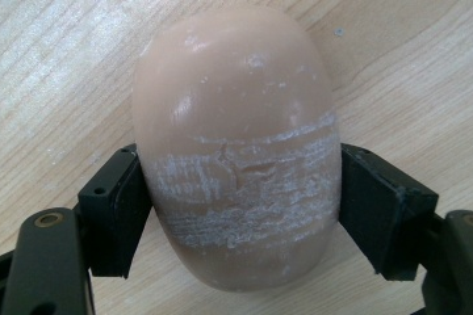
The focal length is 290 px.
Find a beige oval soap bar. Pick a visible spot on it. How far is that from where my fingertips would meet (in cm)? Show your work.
Where the fingertips would meet: at (237, 173), depth ≈ 11.2 cm
Beige oval soap bar: at (237, 138), depth ≈ 6.5 cm
Forward = object depth − fingertip depth = 6.5 − 11.2 = -4.7 cm
Right of the fingertips ≈ -0.5 cm
Down from the fingertips ≈ -1.1 cm
Total distance = √(forward² + right² + down²) = √((-4.7)² + (-0.5)² + (-1.1)²) = 4.9 cm
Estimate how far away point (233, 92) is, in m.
0.06
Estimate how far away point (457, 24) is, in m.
0.09
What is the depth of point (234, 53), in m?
0.06
